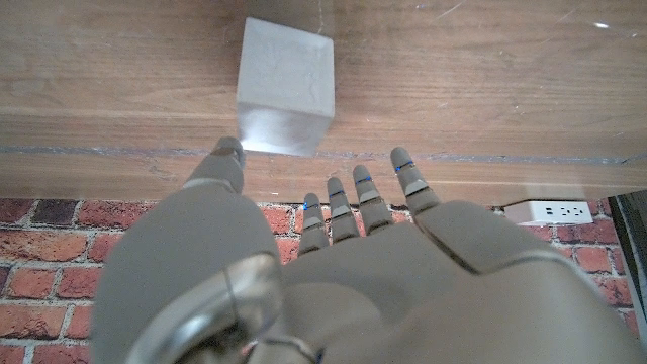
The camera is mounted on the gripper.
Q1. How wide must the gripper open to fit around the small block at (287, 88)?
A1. about 52 millimetres

